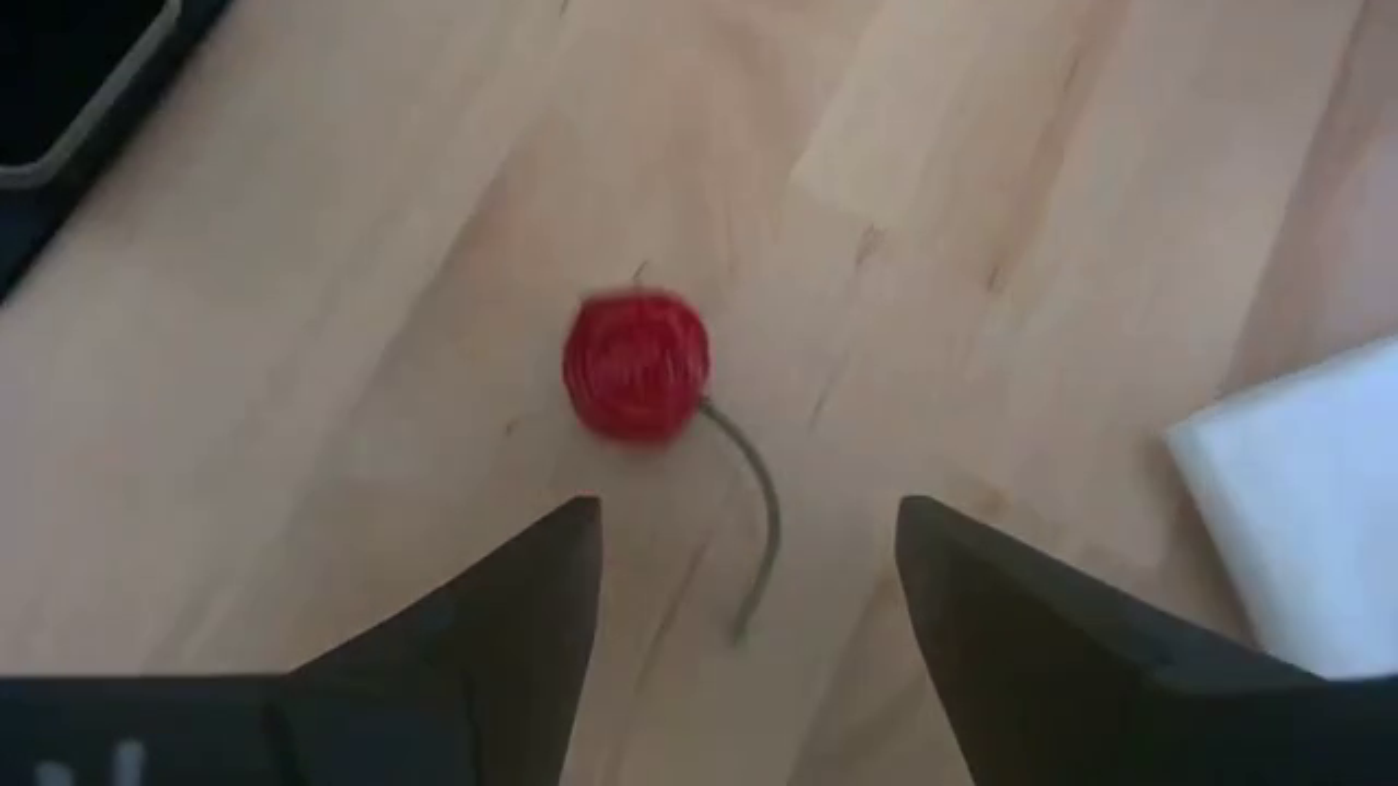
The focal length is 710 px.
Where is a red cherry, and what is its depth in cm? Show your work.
Position in the image: (636, 363)
Edge pixels: (562, 366), (708, 366)
Span in the image = 708 - 562 = 146 px
Actual span ~ 2.4 cm
Depth = focal length * actual span / span in the image = 710 * 2.4 / 146 = 11.7 cm
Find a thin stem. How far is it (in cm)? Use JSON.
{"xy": [774, 514], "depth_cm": 12.1}
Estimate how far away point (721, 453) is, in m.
0.122
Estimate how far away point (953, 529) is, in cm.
9.3
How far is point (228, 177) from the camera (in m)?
0.122
